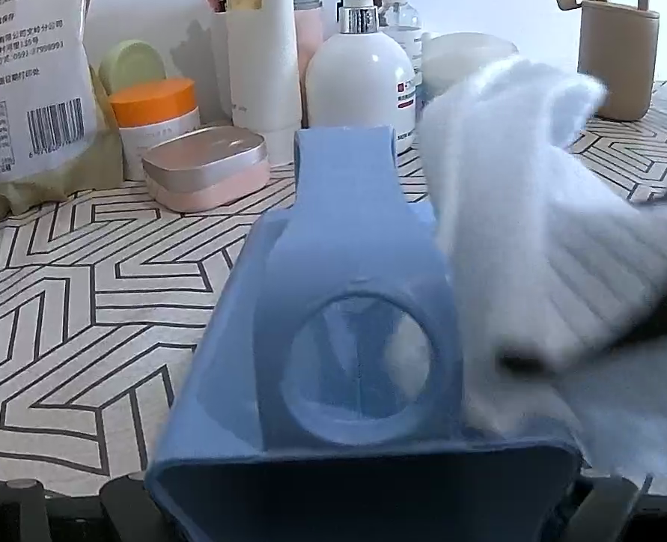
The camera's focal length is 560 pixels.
range to the surface at (90, 480): 157 millimetres
nearer to lens (the surface at (389, 43) / the surface at (92, 400)): The surface at (92, 400)
deeper of the surface at (332, 7) and the surface at (644, 99): The surface at (644, 99)
the surface at (130, 307) distance from lens: 240 millimetres
depth of the surface at (6, 103): 308 millimetres
point-to-point distance the surface at (92, 400)–the surface at (6, 103): 234 millimetres
direct distance the surface at (644, 99)–the surface at (130, 307): 463 millimetres
